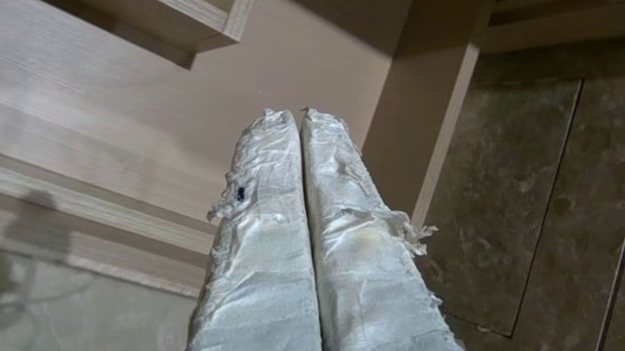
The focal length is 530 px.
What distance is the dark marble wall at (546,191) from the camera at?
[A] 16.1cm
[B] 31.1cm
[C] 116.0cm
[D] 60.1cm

[D]

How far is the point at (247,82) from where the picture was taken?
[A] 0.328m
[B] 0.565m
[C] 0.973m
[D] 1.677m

[B]

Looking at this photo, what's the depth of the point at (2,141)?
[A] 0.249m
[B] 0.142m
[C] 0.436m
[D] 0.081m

[C]

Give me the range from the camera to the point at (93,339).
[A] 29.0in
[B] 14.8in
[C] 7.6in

[A]

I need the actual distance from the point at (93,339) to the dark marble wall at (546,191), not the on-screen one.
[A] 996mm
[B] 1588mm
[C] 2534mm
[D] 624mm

[D]

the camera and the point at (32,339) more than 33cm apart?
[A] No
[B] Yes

[B]

